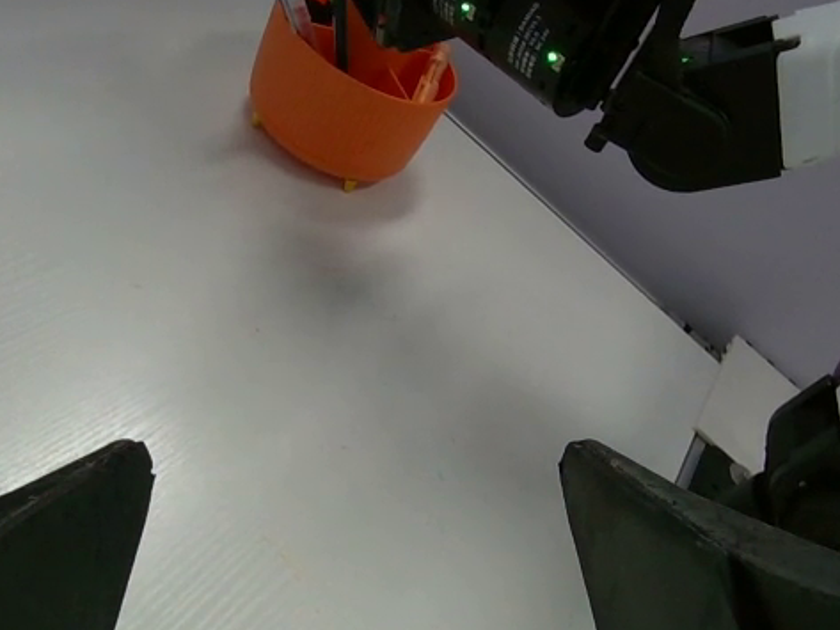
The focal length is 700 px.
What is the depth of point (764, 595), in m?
0.076
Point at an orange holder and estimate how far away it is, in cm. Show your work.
Location: (341, 119)
Edges: (258, 53), (429, 134)
Apparent size = √((429 − 258)² + (134 − 53)²) = 189 px
True size ≈ 13.8 cm
Distance from the camera = focal length × true size ÷ apparent size = 700 × 13.8 ÷ 189 = 51.1 cm
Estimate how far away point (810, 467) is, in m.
0.410
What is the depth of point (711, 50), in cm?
31.3
